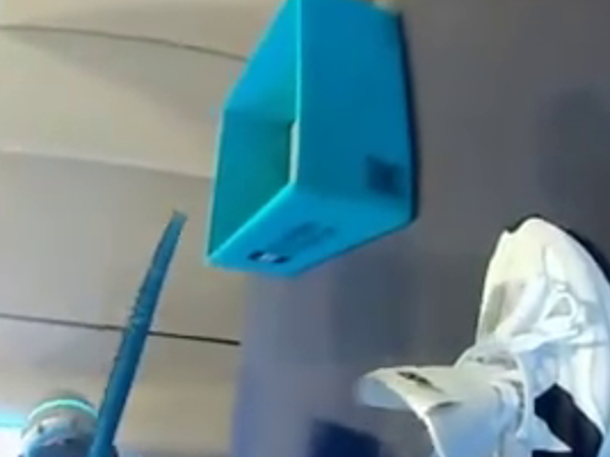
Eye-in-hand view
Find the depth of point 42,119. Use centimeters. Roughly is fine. 175
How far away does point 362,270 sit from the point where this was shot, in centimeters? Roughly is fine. 60
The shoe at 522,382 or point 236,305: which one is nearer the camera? shoe at 522,382
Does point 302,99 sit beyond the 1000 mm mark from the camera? no
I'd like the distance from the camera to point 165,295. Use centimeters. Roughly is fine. 188
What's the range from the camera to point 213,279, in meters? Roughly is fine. 1.95
